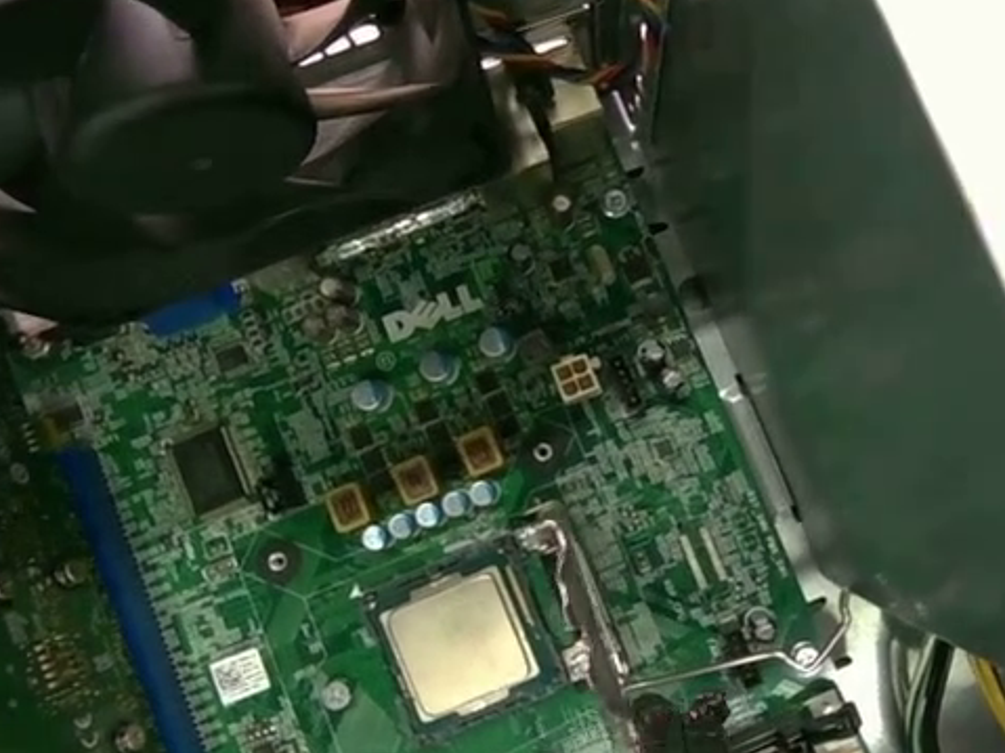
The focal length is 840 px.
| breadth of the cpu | 3.3 cm |
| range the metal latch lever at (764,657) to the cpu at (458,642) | 8.0 cm |
